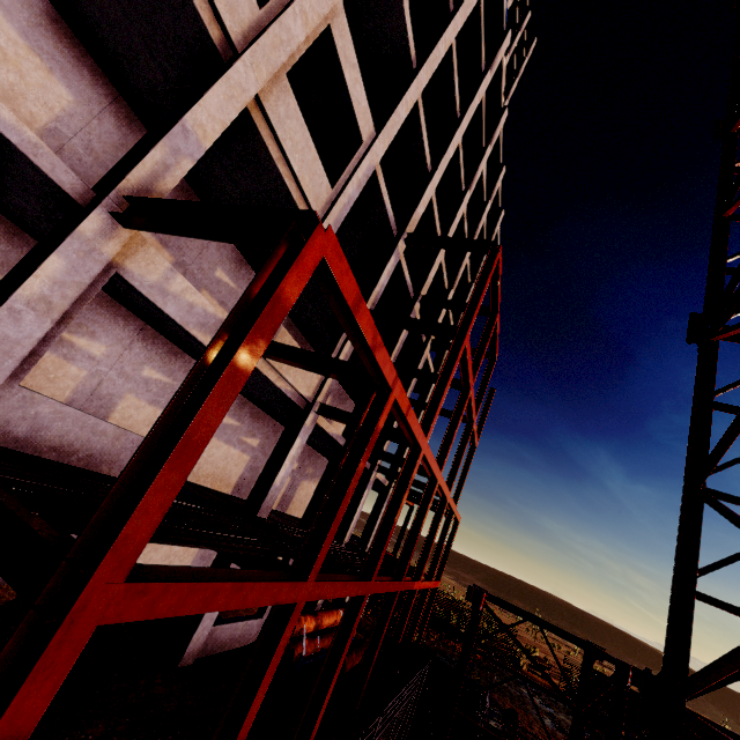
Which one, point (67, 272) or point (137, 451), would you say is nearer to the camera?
point (137, 451)

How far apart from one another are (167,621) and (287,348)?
994 cm

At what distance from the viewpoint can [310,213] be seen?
170 inches

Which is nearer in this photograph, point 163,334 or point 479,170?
point 163,334

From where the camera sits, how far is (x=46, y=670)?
268cm

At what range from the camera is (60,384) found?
9.36 meters

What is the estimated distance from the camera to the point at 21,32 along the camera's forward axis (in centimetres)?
729

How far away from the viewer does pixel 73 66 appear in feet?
26.5

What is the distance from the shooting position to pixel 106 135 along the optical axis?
893 centimetres

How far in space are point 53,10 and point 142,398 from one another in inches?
358

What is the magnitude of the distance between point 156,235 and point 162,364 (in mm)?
3878

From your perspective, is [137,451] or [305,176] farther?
[305,176]

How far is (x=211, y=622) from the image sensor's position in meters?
10.4

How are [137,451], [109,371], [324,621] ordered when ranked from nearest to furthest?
[137,451], [109,371], [324,621]

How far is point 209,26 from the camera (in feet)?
21.8

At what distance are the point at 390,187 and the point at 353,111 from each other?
25.6 ft

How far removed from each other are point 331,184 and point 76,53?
6.11 meters

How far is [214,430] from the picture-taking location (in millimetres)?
3529

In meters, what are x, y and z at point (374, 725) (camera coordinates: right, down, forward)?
(0.06, 5.26, 5.48)

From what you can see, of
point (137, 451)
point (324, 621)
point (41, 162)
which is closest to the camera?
point (137, 451)

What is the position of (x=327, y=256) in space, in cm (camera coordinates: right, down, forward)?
(-50, -136, 443)

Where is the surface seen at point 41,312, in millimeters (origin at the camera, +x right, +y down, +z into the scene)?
(-4699, -818, 5285)

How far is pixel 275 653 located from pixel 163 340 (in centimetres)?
928
